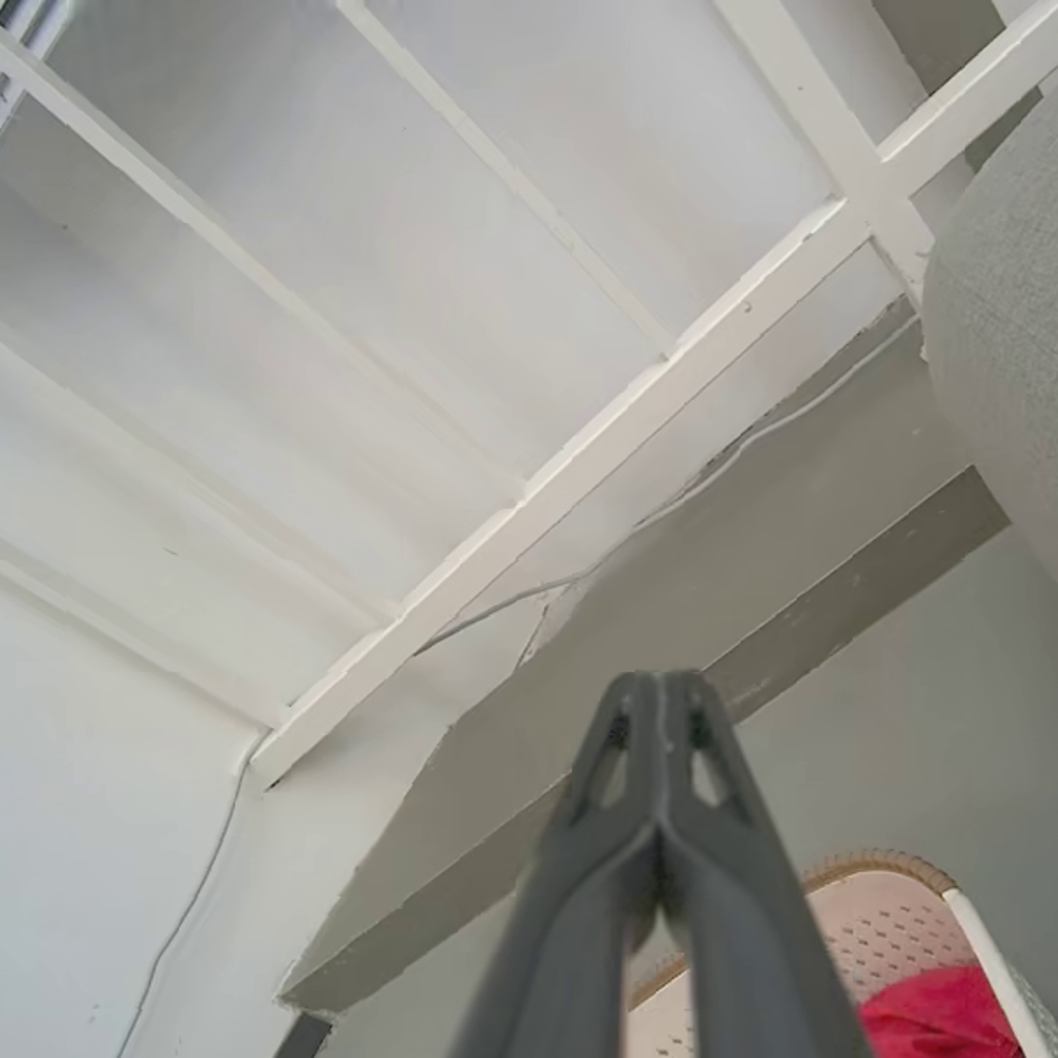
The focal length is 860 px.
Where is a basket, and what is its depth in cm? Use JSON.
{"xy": [897, 916], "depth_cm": 44.4}
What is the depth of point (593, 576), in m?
1.038
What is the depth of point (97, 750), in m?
0.859
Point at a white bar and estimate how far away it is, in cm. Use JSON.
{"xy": [827, 237], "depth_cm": 68.3}
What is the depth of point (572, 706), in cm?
88.8
